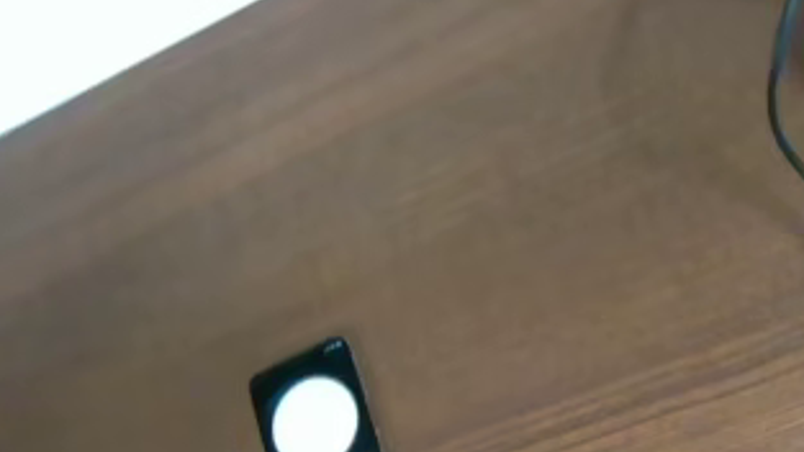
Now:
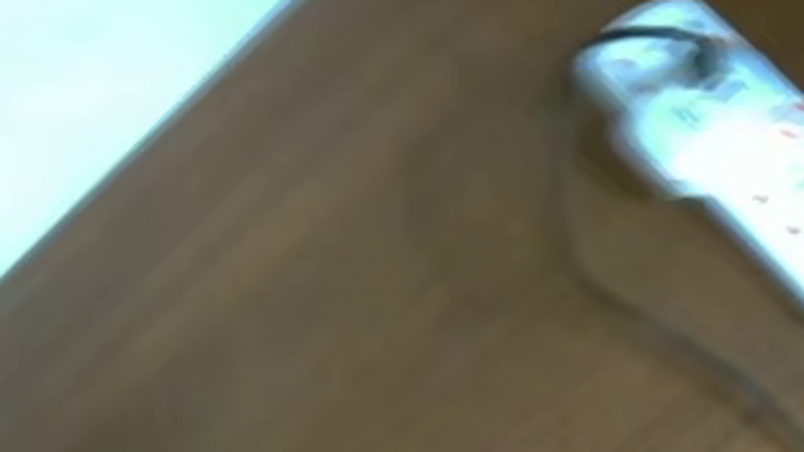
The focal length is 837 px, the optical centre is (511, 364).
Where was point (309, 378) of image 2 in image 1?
[468, 180]
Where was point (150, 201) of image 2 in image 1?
out of view
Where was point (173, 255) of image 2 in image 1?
[367, 45]
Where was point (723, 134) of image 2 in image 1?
out of view
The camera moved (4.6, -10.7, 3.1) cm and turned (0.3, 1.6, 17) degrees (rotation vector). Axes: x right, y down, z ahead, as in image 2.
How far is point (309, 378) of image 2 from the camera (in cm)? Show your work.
In image 1: (468, 180)
Lens distortion: small
Corrected for the turn = (468, 180) rotated by (-0.3, -1.6, -17) degrees = (394, 208)
Parallax in y = 208 - 378 = -170 px
Pixels from centre = 208 - 364 = -156 px
Depth = (focal length * move down - pixels from centre * move ahead) / parallax = (837 * (-10.7) - (-156) * 3.1) / (-170) = (-8955.9 - (-483.6)) / (-170) = -8472.3 / (-170) = 49.8 cm
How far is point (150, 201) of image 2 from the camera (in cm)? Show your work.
In image 1: out of view, so can't triangulate
Depth ≈ 56.7 cm
